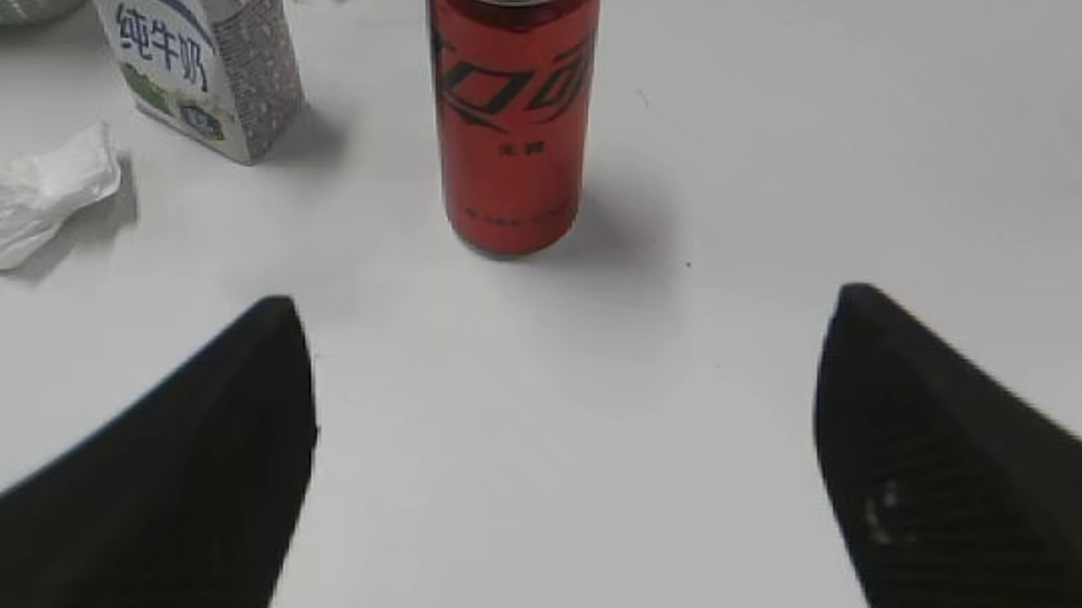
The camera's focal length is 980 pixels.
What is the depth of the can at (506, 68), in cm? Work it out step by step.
Actual span ≈ 5.1 cm
Edge pixels: (432, 68), (591, 68)
Apparent span = 591 − 432 = 159 px
Distance from the camera = focal length × actual span / apparent span = 980 × 5.1 / 159 = 31.4 cm
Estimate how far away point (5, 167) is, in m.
0.399
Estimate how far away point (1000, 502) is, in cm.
7.8
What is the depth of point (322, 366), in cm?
36.0
